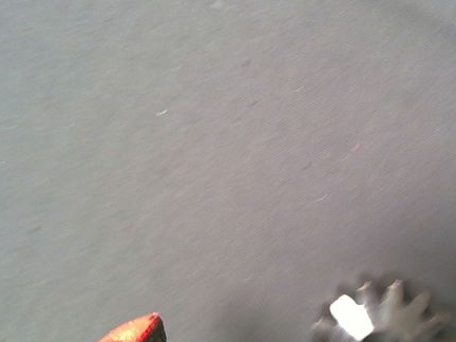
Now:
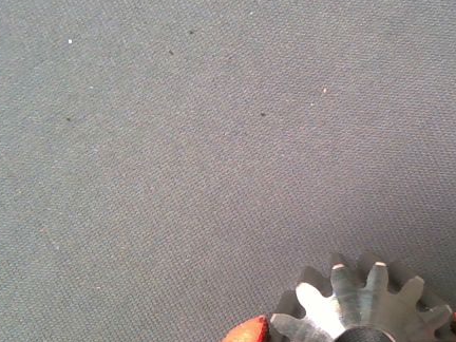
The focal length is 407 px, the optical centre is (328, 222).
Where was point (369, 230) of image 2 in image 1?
[391, 254]
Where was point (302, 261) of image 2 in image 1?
[339, 278]
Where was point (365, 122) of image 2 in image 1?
[388, 171]
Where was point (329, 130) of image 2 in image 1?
[360, 177]
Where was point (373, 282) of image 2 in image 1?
[394, 295]
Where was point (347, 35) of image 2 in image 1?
[374, 104]
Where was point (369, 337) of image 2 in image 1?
[391, 336]
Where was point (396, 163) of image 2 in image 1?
[411, 202]
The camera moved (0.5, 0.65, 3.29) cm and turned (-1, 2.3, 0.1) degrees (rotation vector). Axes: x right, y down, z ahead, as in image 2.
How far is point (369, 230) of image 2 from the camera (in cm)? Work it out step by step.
Same point in image 1: (391, 254)
Lens distortion: small
Without the rotation = (391, 254) rotated by (1, -2.3, -0.1) degrees = (374, 247)
Parallax in y = 247 − 230 = 17 px
Pixels from centre = 247 − 222 = 25 px
Depth = (focal length × move down − pixels from centre × move ahead) / parallax = (407 × 0.65 − 25 × 3.29) / 17 = (264.55 − 82.25) / 17 = 182.3 / 17 = 10.7 cm
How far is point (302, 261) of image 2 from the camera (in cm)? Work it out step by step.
Same point in image 1: (339, 278)
Lens distortion: small
Without the rotation = (339, 278) rotated by (1, -2.3, -0.1) degrees = (323, 271)
Parallax in x = 323 − 302 = 21 px
Pixels from centre = 323 − 328 = -5 px
Depth = (focal length × move right − pixels from centre × move ahead) / parallax = (407 × 0.5 − (-5) × 3.29) / 21 = (203.5 − (-16.45)) / 21 = 219.95 / 21 = 10.5 cm
